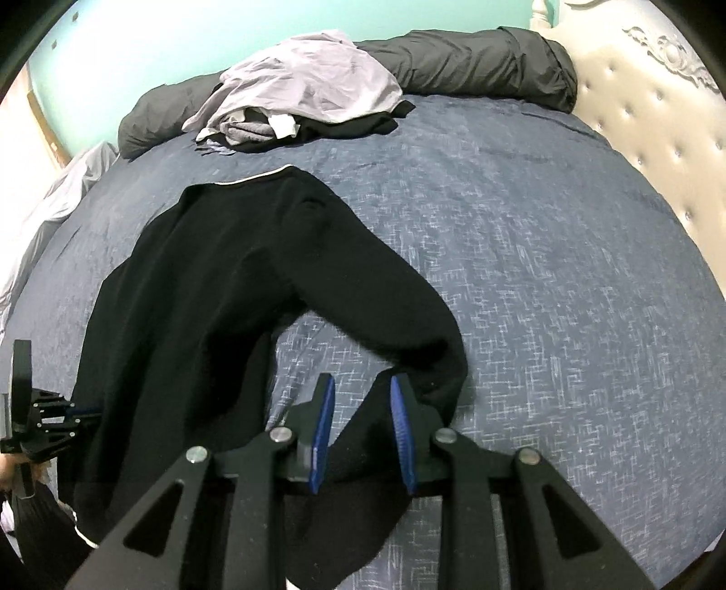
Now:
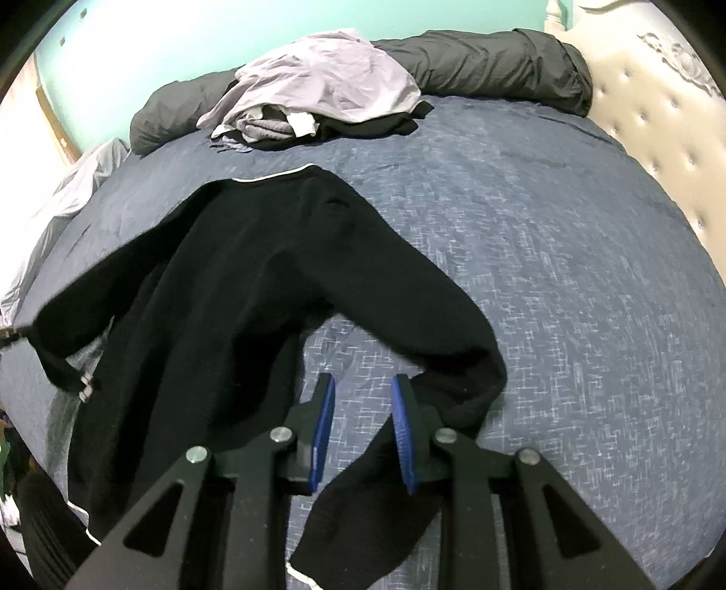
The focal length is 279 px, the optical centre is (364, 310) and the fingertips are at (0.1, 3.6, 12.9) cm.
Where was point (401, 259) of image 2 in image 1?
[374, 256]
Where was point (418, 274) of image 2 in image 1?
[389, 270]
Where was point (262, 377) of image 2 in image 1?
[236, 374]
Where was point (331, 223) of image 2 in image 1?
[307, 222]
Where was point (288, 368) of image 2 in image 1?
[262, 365]
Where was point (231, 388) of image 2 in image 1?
[206, 387]
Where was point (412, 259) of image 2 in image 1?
[384, 255]
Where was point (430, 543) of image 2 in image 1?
[400, 539]
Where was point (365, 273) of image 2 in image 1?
[334, 270]
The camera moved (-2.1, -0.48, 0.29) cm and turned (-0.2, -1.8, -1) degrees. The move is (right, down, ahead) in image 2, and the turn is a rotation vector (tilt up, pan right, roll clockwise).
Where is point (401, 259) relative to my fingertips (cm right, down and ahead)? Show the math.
Same point in image 1: (374, 256)
Lens distortion: too large to triangulate
Estimated depth ≈ 27.4 cm
Right of the camera = (x - centre x) * depth / focal length = (401 - 364) * 27.4 / 279 = 3.6 cm
Down from the camera = (y - centre y) * depth / focal length = (259 - 310) * 27.4 / 279 = -5.0 cm
Offset = (right, down, depth) - fingertips = (3.6, -5.0, 27.4) - (0.1, 3.6, 12.9) = (3.5, -8.6, 14.5) cm
Between the fingers? no
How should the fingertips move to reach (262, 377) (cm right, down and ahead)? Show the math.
Same point in image 1: (236, 374)
Lens distortion: too large to triangulate
Estimated depth ≈ 25.3 cm
Right of the camera ≈ -10.0 cm
Down from the camera ≈ 6.6 cm
Offset = (right, down, depth) - fingertips = (-10.0, 6.6, 25.3) - (0.1, 3.6, 12.9) = (-10.1, 3.0, 12.4) cm
Between the fingers? no
